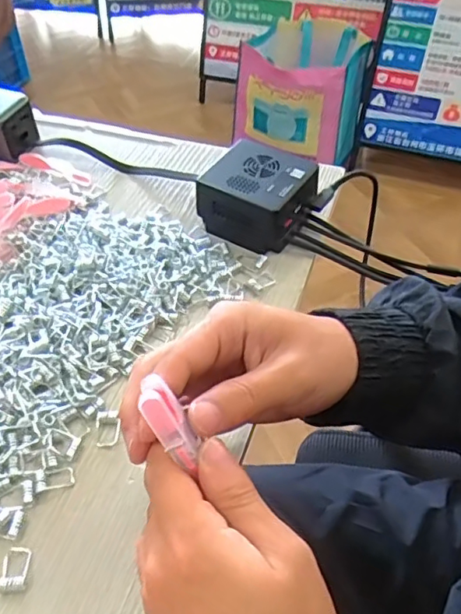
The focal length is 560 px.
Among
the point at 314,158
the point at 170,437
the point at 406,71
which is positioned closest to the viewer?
the point at 170,437

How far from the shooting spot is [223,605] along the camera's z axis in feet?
0.658

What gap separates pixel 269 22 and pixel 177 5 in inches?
21.45

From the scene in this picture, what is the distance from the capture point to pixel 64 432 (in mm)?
349

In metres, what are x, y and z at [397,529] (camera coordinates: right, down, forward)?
(0.141, 0.190, 0.471)

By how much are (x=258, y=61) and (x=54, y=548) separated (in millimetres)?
1473

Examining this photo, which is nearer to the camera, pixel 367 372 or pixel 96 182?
pixel 367 372

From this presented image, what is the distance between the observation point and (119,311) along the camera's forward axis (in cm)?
41.0

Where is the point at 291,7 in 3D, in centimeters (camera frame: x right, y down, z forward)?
(18.3, -90.7, 174.7)

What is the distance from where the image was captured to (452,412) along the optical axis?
1.043ft

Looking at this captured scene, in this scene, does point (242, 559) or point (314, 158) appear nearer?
point (242, 559)

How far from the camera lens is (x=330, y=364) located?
0.283 meters

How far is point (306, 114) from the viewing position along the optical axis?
1592mm

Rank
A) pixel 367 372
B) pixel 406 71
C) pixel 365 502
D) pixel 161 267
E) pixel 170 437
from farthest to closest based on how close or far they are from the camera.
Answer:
pixel 406 71, pixel 365 502, pixel 161 267, pixel 367 372, pixel 170 437

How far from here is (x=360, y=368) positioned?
299mm

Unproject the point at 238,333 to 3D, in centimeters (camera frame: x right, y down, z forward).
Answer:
(0.4, 1.4, 27.7)

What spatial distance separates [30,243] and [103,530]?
245 mm

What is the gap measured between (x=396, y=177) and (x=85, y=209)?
1.412 metres

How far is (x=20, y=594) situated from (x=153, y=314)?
0.649 ft

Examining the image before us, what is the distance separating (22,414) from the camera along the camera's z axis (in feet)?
1.152

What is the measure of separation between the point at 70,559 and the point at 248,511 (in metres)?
0.134

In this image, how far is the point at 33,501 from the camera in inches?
12.62

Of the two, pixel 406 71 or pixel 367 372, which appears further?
pixel 406 71
